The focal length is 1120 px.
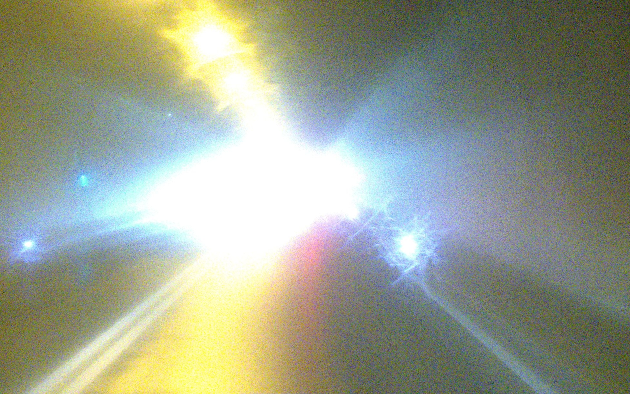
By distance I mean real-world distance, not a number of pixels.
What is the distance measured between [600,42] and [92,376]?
731 cm

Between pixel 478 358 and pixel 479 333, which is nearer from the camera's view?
pixel 478 358

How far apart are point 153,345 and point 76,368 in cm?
152

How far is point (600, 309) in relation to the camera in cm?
1159

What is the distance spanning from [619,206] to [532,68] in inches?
214

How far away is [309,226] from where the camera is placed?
3721 cm

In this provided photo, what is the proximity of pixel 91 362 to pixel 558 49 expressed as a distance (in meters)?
7.73

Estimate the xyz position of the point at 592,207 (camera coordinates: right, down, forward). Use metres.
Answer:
(3.37, 0.17, 13.57)

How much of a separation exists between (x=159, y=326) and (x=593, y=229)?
17.3 ft

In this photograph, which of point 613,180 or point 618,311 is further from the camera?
point 613,180

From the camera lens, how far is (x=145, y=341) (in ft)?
35.1

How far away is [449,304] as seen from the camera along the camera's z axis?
13307mm

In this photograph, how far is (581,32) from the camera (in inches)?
543

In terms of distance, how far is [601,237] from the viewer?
13006mm

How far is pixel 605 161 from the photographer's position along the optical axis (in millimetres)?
12918

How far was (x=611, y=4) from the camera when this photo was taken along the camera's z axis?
12.3 m

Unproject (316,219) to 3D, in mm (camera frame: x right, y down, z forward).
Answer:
(110, 882, 37291)

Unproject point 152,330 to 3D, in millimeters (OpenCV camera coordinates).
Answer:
(-1604, 1364, 11234)

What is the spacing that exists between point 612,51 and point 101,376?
688cm

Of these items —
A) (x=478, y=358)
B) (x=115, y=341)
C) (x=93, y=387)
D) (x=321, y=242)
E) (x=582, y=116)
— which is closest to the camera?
(x=93, y=387)

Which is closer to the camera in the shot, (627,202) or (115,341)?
(115,341)

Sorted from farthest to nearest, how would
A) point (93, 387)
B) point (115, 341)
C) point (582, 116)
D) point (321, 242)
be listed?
point (321, 242) > point (582, 116) > point (115, 341) > point (93, 387)

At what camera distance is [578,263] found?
1337 cm
